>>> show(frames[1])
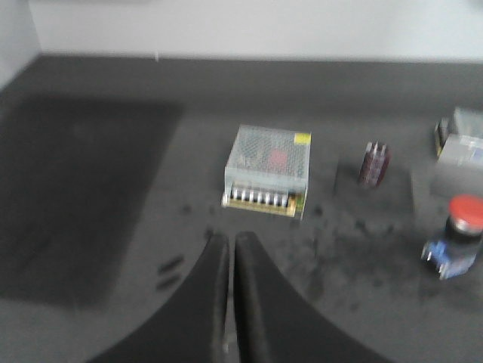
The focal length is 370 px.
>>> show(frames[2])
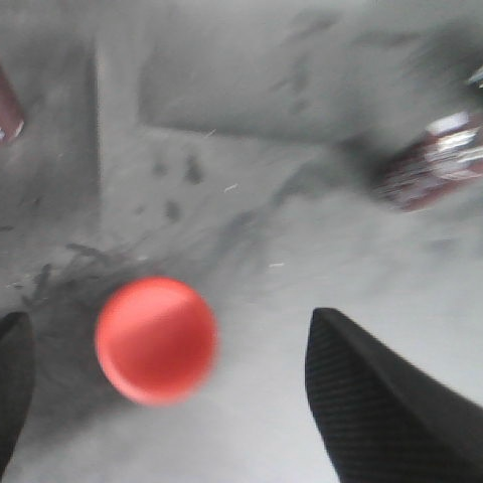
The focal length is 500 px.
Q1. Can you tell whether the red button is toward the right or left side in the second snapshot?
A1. Left

